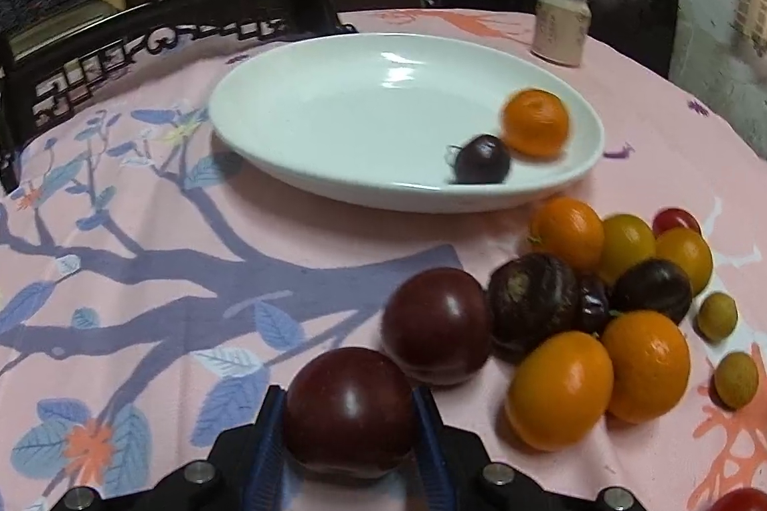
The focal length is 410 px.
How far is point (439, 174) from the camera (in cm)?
21.8
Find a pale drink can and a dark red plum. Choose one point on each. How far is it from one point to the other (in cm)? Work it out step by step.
Pale drink can: pixel (560, 26), depth ≈ 34.8 cm
Dark red plum: pixel (350, 412), depth ≈ 10.1 cm
Gap across the image ≈ 40.8 cm
Depth gap = 34.8 - 10.1 = 24.7 cm
Total distance = √(gap across the image² + depth gap²) = √(40.8² + 24.7²) = 47.7 cm
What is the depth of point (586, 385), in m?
0.108
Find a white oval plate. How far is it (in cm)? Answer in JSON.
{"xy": [347, 120], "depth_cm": 26.4}
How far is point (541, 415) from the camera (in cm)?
11.0
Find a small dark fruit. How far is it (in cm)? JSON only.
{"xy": [480, 158], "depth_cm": 18.3}
